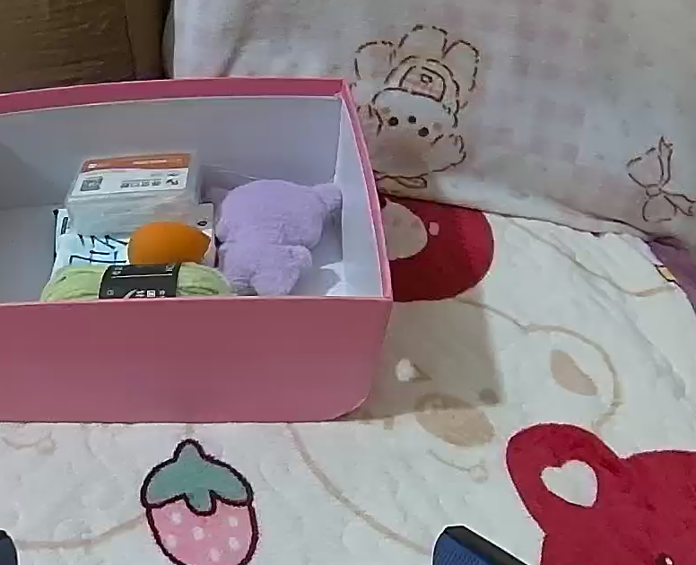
<question>How much distance separates the camera from the pink checked pillow at (541, 7), in cm?</question>
<answer>Its depth is about 44.4 cm.</answer>
<question>What is the distance between the camera and the purple plush at (272, 236), in cm?</question>
<answer>Roughly 43.5 cm.</answer>
<question>Give me the range from the camera to the blue-and-white packet at (83, 245). Give it in cm.</question>
<answer>Depth: 43.2 cm.</answer>
<question>Which has the larger distance to the camera, the pink box at (128, 357) or the point at (347, 89)?</question>
<answer>That's the point at (347, 89).</answer>
<question>The orange ball at (169, 242) is less than 70 cm from camera, true? True or false?</question>
<answer>true</answer>
